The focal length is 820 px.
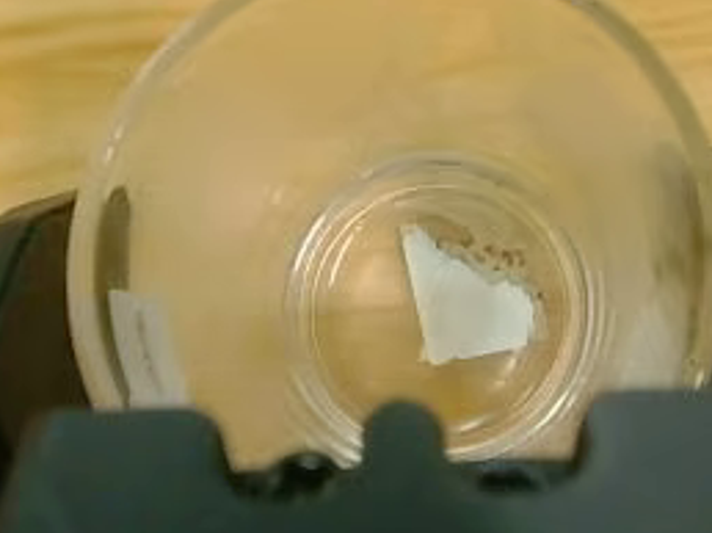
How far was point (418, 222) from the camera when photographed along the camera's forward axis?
0.152 meters

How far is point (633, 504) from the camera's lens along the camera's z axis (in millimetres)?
51

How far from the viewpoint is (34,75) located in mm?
194

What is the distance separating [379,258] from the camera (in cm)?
15.5

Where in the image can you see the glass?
[401, 269]

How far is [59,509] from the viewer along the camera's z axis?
0.177 feet

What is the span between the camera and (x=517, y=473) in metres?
0.055

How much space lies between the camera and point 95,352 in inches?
4.06
